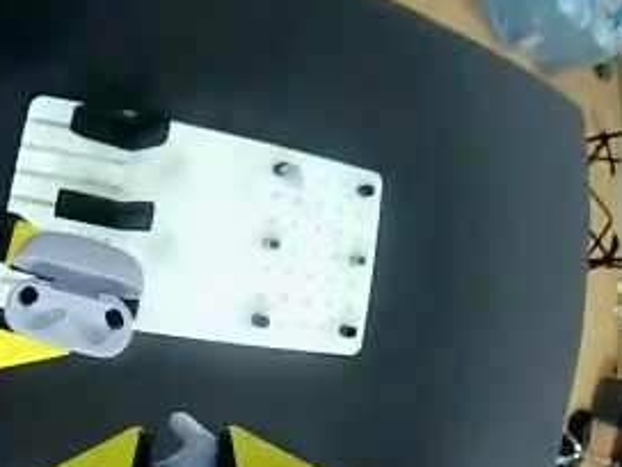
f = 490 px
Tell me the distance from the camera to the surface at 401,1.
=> 1.473 m.
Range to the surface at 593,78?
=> 2.038 m.
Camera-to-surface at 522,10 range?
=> 1.494 m.
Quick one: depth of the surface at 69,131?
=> 0.310 m.
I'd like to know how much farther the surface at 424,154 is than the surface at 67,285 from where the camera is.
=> 0.303 m.
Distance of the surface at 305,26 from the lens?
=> 0.413 m.
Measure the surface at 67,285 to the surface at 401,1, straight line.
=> 1.589 m.
